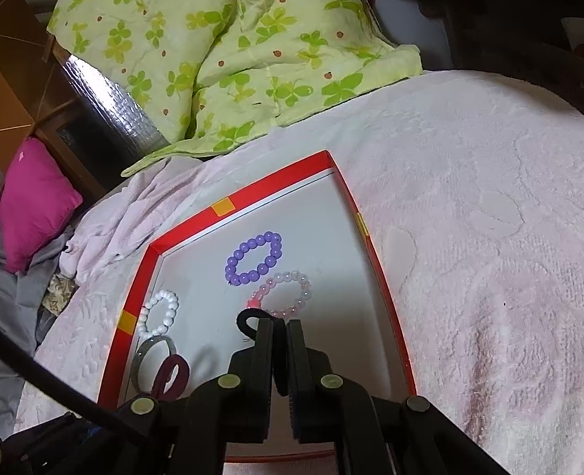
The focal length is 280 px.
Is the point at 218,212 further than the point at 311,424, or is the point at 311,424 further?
the point at 218,212

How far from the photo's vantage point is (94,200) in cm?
77.0

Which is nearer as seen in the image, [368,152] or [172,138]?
[368,152]

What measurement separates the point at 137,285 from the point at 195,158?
1.285 feet

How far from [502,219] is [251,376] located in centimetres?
20.8

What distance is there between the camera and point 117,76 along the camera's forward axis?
26.21 inches

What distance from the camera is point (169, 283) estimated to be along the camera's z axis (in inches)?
11.80

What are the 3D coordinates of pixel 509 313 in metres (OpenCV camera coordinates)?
(0.135, 0.044, 0.129)

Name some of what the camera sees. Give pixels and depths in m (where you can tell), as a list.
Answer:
- pink bracelet (285, 295)
- pink textured blanket (498, 251): 0.159 m
- magenta pillow (34, 201)
- tray (271, 185): 0.307 m
- black hair tie (251, 319)

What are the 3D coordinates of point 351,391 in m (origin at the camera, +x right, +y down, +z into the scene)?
(0.018, 0.044, 0.070)

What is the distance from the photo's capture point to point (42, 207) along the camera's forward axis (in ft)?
1.880

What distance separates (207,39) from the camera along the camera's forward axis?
604mm

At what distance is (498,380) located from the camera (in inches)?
4.14

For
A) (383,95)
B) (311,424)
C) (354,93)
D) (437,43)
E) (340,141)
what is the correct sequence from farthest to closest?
(437,43), (354,93), (383,95), (340,141), (311,424)

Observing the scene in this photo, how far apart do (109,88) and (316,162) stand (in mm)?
934

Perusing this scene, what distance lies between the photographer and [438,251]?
18.3 cm

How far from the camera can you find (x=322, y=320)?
0.597 feet

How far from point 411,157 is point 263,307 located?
0.212 meters
